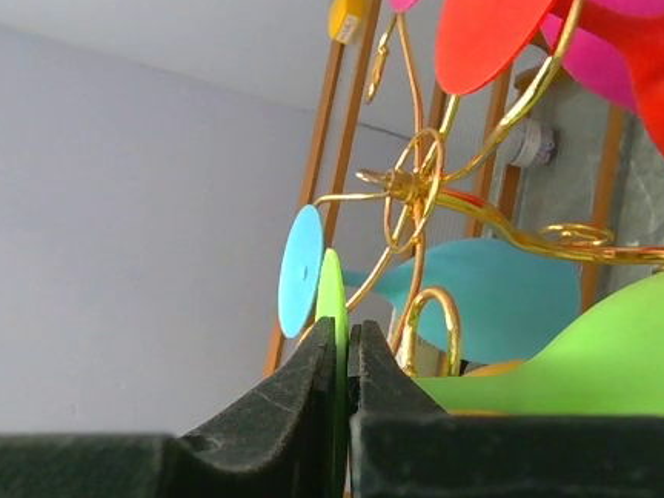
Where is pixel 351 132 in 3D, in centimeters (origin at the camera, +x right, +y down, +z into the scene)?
(1.6, -9.4, 49.4)

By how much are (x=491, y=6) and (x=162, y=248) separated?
2.092 ft

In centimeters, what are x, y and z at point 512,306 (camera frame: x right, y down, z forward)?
(10.3, 3.3, 33.8)

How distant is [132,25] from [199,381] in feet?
1.455

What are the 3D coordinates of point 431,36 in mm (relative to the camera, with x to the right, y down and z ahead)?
(116, -248, 700)

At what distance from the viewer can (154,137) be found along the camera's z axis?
0.805 metres

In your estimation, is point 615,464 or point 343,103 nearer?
point 615,464

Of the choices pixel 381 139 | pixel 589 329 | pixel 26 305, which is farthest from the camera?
pixel 381 139

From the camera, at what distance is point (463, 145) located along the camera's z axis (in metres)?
0.613

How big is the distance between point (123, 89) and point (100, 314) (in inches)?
11.82

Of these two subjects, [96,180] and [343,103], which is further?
[96,180]

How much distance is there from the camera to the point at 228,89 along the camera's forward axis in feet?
2.831

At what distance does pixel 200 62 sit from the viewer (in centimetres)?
81.4

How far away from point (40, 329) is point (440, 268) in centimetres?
52.9

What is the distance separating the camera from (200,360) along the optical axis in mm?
733

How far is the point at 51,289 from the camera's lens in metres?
0.707

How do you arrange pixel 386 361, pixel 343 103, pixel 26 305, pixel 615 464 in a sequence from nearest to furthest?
pixel 615 464 → pixel 386 361 → pixel 343 103 → pixel 26 305

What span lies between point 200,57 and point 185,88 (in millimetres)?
54

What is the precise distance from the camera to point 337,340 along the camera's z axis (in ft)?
0.417

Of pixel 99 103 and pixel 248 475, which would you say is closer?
pixel 248 475

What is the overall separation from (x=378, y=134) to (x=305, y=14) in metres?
0.259

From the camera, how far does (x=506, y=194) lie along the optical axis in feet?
2.413

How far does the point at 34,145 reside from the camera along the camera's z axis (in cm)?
75.2
